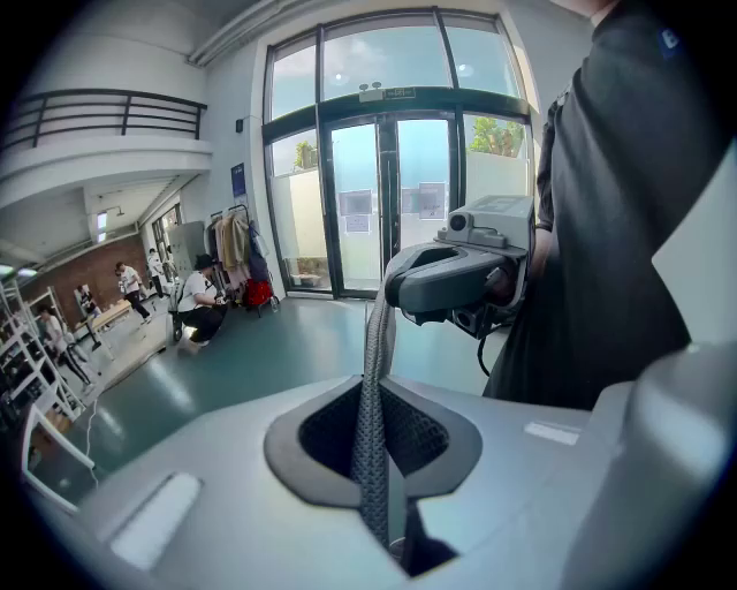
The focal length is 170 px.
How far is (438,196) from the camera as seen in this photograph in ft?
5.320

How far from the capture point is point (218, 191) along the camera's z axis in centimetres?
182.1

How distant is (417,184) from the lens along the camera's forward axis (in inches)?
63.89

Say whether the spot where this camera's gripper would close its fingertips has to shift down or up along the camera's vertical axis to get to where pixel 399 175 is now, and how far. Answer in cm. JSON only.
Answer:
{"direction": "up", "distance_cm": 126.1}

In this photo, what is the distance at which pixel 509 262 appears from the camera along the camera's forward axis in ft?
0.396

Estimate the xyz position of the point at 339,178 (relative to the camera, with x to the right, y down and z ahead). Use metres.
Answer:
(-0.326, -1.286, 1.764)

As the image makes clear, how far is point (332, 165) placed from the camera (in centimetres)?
171.3

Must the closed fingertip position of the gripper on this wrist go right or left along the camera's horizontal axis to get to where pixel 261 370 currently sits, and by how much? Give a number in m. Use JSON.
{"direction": "left", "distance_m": 0.937}

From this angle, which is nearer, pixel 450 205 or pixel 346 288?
pixel 450 205

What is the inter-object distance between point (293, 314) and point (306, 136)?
7.300ft

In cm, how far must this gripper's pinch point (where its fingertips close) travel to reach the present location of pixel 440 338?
167.6

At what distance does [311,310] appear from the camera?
215.0 cm

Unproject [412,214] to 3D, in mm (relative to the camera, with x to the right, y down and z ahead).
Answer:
(487, -820, 1758)

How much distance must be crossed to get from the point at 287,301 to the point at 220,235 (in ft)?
4.058

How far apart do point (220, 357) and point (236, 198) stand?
195.9cm

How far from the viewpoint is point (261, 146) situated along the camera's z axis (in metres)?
1.665

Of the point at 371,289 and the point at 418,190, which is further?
the point at 371,289

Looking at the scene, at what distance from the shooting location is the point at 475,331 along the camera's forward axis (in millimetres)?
161

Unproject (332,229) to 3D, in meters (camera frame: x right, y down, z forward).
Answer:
(-0.430, -0.737, 2.013)

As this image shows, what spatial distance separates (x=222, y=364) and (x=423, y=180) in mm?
2736

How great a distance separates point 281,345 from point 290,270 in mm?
1223

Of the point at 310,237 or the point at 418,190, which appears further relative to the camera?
the point at 310,237

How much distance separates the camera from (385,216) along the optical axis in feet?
5.944

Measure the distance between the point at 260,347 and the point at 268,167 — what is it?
7.340ft

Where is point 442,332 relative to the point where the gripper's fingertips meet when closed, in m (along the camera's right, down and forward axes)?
(0.747, 0.368, 1.533)
